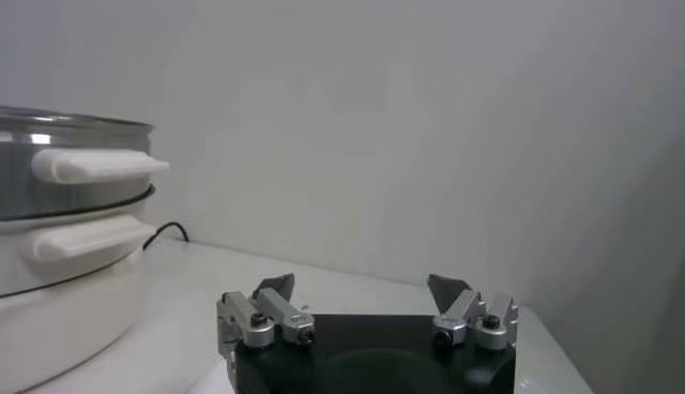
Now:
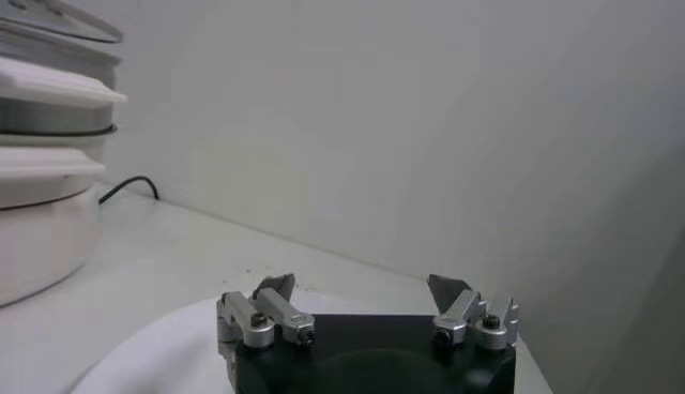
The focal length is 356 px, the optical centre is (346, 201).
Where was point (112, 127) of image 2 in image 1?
[151, 188]
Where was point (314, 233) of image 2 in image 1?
[340, 259]
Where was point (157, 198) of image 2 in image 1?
[188, 240]
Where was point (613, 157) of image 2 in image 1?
[623, 155]
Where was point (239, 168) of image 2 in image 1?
[262, 204]
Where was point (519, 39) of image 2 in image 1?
[516, 54]
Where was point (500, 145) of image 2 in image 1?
[510, 155]
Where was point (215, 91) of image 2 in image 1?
[233, 134]
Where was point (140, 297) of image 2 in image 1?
[193, 342]
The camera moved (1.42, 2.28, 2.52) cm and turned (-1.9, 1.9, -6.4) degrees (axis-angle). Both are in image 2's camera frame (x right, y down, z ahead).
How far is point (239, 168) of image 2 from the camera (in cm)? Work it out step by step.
Same point in image 1: (262, 204)
Lens distortion: small
Without the rotation = (262, 204) rotated by (1.9, -1.9, 6.4) degrees = (250, 182)
Disparity in y = 182 - 168 = 14 px
Pixels from centre = 182 - 201 = -19 px
Depth = (focal length * move down - pixels from centre * move ahead) / disparity = (356 * 2.28 - (-19) * 2.52) / 14 = (811.68 - (-47.88)) / 14 = 859.56 / 14 = 61.4 cm
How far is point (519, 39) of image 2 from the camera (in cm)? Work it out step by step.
Same point in image 1: (516, 54)
Lens distortion: small
Without the rotation = (516, 54) rotated by (1.9, -1.9, 6.4) degrees = (520, 62)
Disparity in y = 62 - 39 = 23 px
Pixels from centre = 62 - 201 = -139 px
Depth = (focal length * move down - pixels from centre * move ahead) / disparity = (356 * 2.28 - (-139) * 2.52) / 23 = (811.68 - (-350.28)) / 23 = 1161.96 / 23 = 50.5 cm
